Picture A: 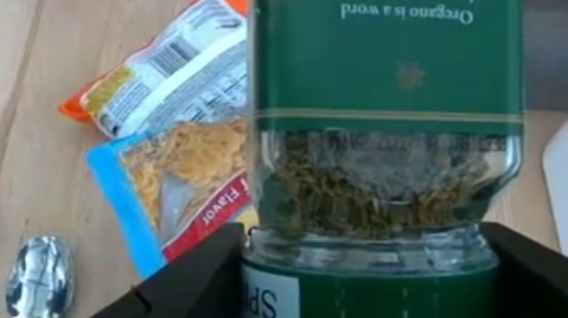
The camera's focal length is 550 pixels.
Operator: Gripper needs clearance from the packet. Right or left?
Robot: Right.
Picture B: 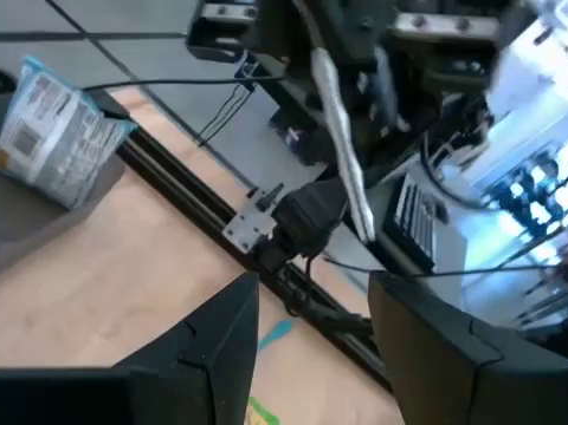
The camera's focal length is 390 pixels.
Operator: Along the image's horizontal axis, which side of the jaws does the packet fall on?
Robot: Left.
